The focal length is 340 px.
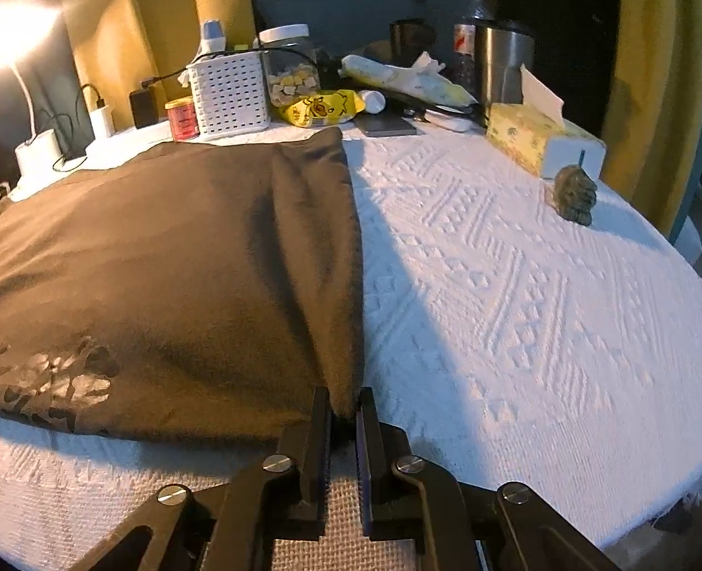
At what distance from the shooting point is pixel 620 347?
0.486 ft

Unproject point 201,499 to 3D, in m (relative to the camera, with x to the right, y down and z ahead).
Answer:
(-0.036, 0.050, 0.064)

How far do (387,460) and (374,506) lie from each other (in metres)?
0.014

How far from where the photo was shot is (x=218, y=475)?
11.1 cm

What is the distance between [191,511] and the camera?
0.058 meters

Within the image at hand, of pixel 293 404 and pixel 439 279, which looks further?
pixel 439 279

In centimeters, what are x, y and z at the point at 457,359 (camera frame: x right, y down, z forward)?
(4.9, 3.3, 15.0)

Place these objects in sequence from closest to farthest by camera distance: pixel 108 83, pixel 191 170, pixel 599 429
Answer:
1. pixel 599 429
2. pixel 191 170
3. pixel 108 83

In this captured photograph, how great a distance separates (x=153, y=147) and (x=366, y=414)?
0.410 meters

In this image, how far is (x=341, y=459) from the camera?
11.4 cm

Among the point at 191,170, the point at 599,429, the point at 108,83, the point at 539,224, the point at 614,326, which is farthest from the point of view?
the point at 108,83

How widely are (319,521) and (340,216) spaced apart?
0.189 metres

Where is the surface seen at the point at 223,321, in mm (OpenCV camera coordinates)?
(-61, 16, 155)

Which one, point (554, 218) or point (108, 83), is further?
point (108, 83)

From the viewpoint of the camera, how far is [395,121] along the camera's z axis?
406mm

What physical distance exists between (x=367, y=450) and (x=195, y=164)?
0.307 meters

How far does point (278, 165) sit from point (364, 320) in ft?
0.593

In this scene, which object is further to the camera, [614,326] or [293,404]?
[614,326]

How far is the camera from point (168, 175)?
280mm

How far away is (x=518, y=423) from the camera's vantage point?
0.406 ft

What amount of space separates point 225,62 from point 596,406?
49.6 centimetres

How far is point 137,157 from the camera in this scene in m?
0.340

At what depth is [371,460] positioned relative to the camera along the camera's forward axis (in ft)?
0.255
